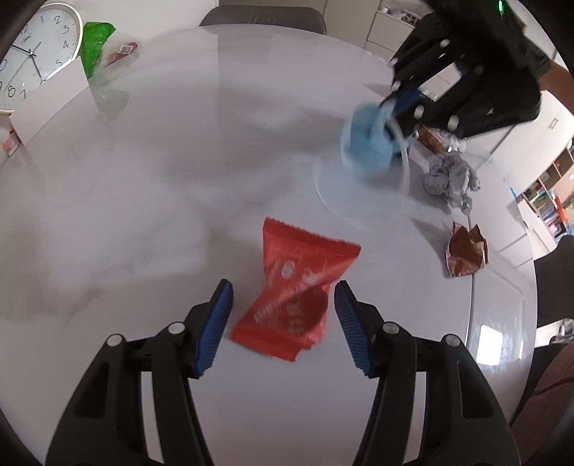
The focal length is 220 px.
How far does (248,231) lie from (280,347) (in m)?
0.08

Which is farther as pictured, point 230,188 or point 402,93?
point 230,188

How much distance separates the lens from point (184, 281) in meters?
0.12

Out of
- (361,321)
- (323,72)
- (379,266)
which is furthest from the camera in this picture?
(323,72)

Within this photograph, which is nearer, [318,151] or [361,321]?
[361,321]

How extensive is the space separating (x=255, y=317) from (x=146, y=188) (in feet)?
0.43

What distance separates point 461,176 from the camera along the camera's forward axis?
14.8 cm

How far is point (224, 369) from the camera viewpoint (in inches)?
4.15

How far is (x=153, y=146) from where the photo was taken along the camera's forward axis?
0.566ft

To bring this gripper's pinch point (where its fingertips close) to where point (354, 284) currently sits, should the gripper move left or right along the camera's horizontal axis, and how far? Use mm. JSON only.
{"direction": "right", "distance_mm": 48}

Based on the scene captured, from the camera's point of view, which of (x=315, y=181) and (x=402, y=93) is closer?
(x=402, y=93)

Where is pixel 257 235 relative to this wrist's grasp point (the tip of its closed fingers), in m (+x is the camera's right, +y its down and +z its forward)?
(-0.017, -0.033, 0.016)

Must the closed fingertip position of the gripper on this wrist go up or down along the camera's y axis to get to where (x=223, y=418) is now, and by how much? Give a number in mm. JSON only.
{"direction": "down", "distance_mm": 73}

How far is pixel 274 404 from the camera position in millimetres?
99

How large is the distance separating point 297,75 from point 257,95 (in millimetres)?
104

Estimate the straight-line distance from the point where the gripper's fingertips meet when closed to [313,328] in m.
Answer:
0.03

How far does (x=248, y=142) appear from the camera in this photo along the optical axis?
0.19 m

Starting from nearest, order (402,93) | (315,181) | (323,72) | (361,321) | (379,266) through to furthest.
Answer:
(361,321), (402,93), (379,266), (315,181), (323,72)

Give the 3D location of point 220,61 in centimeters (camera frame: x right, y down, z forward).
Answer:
(-10.8, -29.5, 28.2)

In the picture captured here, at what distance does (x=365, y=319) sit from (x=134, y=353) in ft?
0.31

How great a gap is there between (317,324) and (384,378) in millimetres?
57

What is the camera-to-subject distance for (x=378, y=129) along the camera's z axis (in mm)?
118

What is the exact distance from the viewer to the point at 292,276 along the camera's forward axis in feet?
0.37

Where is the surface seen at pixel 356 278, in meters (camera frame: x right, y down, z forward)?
(0.049, 0.031, 0.141)

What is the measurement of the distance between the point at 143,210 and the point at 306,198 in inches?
4.99

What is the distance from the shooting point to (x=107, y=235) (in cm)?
12.9

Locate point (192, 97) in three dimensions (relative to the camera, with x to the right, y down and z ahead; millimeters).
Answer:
(-112, -167, 217)
